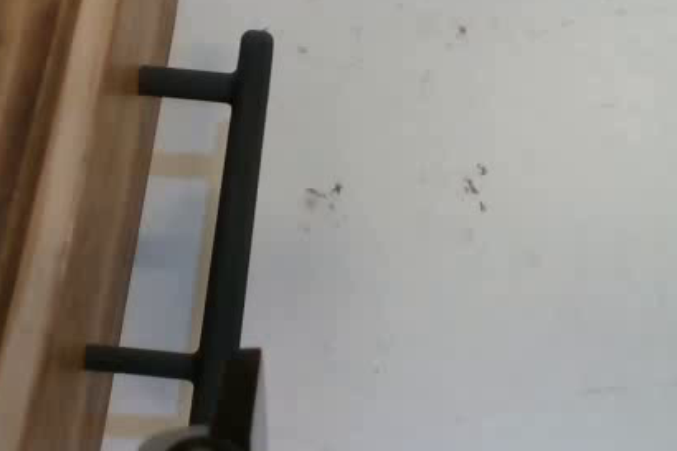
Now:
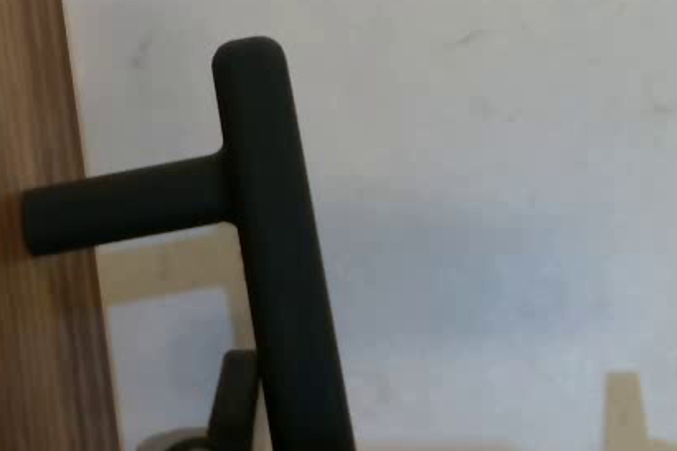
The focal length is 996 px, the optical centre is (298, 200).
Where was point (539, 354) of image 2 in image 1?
[619, 258]
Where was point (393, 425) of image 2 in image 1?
[535, 274]
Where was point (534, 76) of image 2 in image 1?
[638, 130]
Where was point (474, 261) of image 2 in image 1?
[592, 208]
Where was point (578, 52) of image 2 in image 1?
[664, 124]
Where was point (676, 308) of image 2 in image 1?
out of view
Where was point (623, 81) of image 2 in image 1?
out of view
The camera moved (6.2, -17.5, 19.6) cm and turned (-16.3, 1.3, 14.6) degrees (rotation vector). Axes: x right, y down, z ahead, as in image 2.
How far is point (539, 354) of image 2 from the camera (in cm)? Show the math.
Match in image 1: (619, 258)
Lens distortion: small
Corrected for the turn = (619, 258) rotated by (16.3, -1.3, -14.6) degrees = (573, -109)
Shift in y = -109 − 354 = -463 px
Pixels from centre = -109 − 200 = -309 px
Depth = (focal length × move down − pixels from centre × move ahead) / shift = (996 × (-17.5) − (-309) × 19.6) / (-463) = (-17430 − (-6056.4)) / (-463) = -11373.6 / (-463) = 24.6 cm
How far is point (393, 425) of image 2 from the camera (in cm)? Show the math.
Match in image 1: (535, 274)
Lens distortion: small
Corrected for the turn = (535, 274) rotated by (16.3, -1.3, -14.6) degrees = (492, -71)
Shift in y = -71 − 425 = -496 px
Pixels from centre = -71 − 200 = -271 px
Depth = (focal length × move down − pixels from centre × move ahead) / shift = (996 × (-17.5) − (-271) × 19.6) / (-496) = (-17430 − (-5311.6)) / (-496) = -12118.4 / (-496) = 24.4 cm
